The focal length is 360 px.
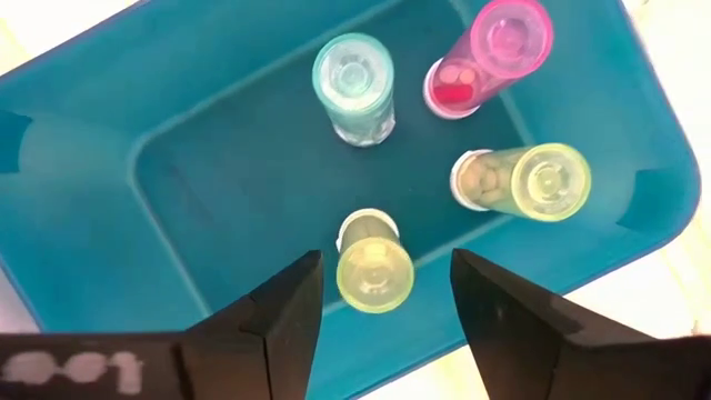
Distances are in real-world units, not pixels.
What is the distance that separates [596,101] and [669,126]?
0.023 m

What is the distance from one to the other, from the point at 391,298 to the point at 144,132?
13.1cm

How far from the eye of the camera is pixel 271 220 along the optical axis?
16.2 cm

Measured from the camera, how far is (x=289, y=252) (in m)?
0.163

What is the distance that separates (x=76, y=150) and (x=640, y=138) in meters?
0.189

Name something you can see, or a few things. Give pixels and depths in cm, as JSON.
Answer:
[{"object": "teal basket", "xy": [222, 167], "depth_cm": 16.0}]

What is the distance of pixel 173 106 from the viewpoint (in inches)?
5.98

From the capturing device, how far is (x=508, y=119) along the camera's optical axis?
0.158 m

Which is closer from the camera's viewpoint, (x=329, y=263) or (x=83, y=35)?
(x=83, y=35)

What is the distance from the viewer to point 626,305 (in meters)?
0.168

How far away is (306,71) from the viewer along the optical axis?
15.7 centimetres

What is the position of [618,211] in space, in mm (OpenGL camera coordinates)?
(83, -3, -114)

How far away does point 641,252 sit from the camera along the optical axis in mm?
99

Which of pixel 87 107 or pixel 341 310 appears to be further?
pixel 341 310

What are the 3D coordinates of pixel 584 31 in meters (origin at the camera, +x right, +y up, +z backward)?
(0.068, 0.051, -0.106)

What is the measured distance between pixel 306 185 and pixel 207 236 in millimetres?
51

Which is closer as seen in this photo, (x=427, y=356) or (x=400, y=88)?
(x=427, y=356)

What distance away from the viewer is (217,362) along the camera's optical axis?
42mm
